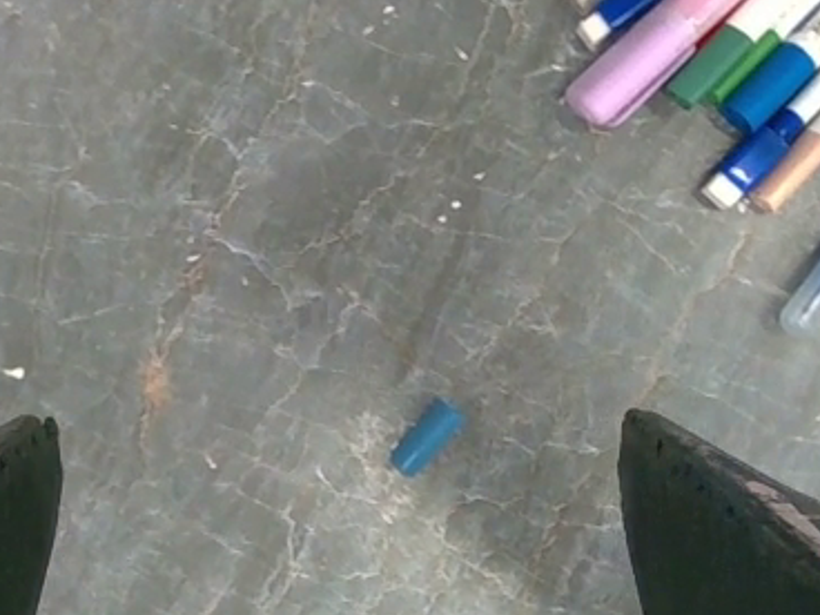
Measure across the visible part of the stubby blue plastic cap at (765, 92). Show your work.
Physical size ~ 3.4 cm
Edges: (733, 125), (804, 54)
Size in the image = sqrt((804 - 733)**2 + (125 - 54)**2) = 100 px
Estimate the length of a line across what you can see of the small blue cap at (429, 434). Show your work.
Physical size ~ 3.2 cm
Edges: (400, 472), (453, 405)
Size in the image = sqrt((453 - 400)**2 + (472 - 405)**2) = 85 px
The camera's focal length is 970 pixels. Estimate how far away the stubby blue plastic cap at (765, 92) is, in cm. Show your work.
Distance = focal length * physical size / size in the image = 970 * 3.4 / 100 = 33.0 cm
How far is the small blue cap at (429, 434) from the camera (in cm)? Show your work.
Distance = focal length * physical size / size in the image = 970 * 3.2 / 85 = 36.5 cm
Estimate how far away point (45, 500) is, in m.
0.141
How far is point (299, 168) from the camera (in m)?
0.367
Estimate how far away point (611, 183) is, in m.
0.355
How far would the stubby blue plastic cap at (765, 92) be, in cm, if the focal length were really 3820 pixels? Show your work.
Distance = focal length * physical size / size in the image = 3820 * 3.4 / 100 = 129.9 cm
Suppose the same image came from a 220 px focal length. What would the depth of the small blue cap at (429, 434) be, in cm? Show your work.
Distance = focal length * physical size / size in the image = 220 * 3.2 / 85 = 8.3 cm
